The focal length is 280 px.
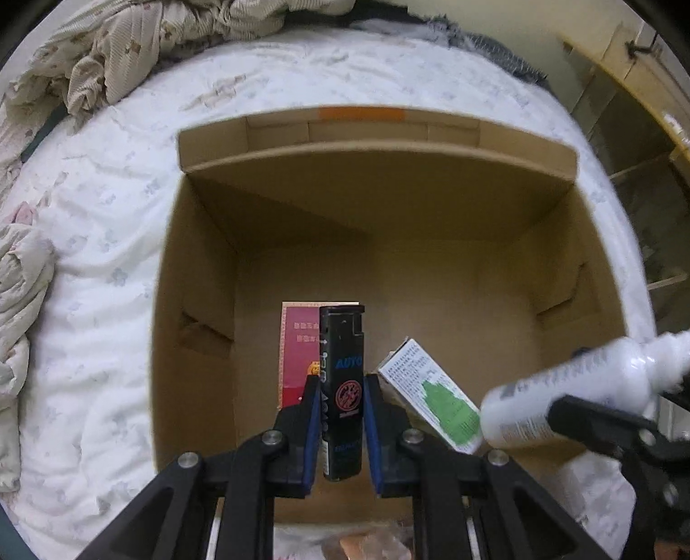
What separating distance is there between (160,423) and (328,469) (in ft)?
0.275

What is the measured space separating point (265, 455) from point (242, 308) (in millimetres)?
158

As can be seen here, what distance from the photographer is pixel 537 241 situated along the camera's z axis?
22.3 cm

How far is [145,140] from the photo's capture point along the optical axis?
316mm

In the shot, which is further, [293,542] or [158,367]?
[293,542]

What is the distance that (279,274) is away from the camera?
8.73 inches

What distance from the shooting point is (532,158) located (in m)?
0.214

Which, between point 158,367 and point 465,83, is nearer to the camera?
point 158,367

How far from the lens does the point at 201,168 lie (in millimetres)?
141

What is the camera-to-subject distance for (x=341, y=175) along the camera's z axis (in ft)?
0.544

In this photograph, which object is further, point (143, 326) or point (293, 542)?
point (143, 326)

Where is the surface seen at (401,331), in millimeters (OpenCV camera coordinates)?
(43, 38, 205)

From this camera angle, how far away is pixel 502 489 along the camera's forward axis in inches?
1.87

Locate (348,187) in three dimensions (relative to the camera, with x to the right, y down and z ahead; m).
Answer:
(0.002, -0.060, 0.177)

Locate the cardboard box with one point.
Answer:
(195, 308)

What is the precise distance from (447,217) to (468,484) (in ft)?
0.640

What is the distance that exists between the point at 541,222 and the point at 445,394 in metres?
0.192

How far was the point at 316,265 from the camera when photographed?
0.742 ft
